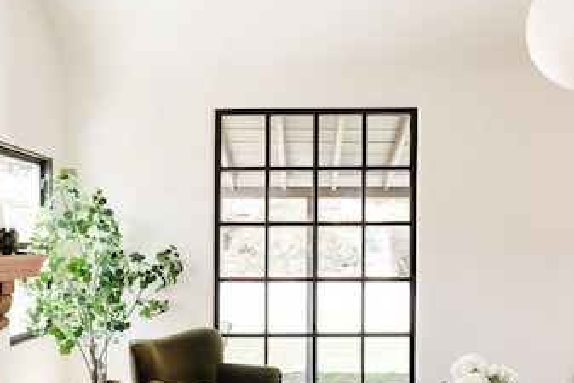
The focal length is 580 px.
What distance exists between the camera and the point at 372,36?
455cm

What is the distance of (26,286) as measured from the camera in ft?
13.3

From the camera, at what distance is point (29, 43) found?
14.0 feet

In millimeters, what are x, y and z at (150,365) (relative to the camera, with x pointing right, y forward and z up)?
(-799, 3369, -1027)

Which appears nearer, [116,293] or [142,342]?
[142,342]

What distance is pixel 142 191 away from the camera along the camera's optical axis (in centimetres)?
477

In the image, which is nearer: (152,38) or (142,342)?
(142,342)

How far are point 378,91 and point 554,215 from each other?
5.71 ft

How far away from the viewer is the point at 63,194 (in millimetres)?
4602

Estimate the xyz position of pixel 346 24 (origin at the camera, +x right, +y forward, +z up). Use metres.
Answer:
(0.46, 4.45, 1.25)

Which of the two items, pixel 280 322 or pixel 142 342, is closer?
pixel 142 342

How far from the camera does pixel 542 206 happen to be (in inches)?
180

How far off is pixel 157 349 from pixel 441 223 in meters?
2.44

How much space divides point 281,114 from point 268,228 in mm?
958

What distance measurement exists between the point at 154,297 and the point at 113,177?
103 cm

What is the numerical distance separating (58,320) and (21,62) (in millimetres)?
1797

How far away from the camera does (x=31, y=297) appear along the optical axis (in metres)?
4.11

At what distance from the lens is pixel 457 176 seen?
4637 mm

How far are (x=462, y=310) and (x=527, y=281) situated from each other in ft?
1.88

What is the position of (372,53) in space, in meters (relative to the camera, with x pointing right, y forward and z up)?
(0.69, 4.68, 1.09)

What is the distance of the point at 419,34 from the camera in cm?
452
